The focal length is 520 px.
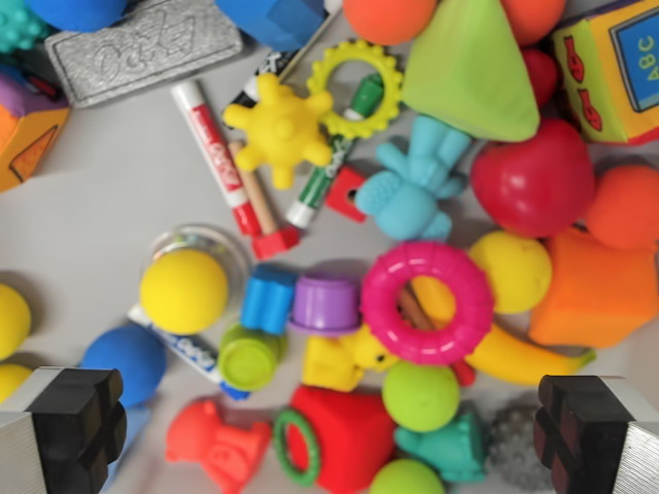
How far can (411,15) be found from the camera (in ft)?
1.063

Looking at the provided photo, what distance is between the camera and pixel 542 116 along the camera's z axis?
0.389 meters

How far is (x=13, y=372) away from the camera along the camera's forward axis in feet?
1.437

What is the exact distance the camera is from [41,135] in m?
0.368

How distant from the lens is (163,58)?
35.5 cm

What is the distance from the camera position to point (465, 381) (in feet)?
1.442

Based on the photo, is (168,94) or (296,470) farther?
(296,470)

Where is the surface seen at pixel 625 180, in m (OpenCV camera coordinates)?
(0.203, -0.048, 0.369)

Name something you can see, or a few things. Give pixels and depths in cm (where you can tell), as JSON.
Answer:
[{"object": "red block", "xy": [345, 433], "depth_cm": 41.8}, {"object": "bin", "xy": [93, 205], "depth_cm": 41.3}, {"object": "yellow duck", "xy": [345, 358], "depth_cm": 41.3}, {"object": "green ring", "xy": [296, 446]}, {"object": "purple cup", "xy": [326, 303], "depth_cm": 38.3}, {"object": "yellow spiky ball", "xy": [278, 126], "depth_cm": 32.8}]

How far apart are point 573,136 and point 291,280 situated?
0.741ft

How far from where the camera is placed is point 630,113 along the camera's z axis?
0.325 metres

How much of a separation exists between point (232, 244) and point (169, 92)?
4.82 inches

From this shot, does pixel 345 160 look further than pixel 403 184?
Yes

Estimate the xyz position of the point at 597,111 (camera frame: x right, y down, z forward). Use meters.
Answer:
(0.169, -0.089, 0.340)

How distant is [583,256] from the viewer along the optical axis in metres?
0.393

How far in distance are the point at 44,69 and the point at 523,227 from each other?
0.359m

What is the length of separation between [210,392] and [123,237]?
0.156 m

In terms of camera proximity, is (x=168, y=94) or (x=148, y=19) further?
(x=168, y=94)
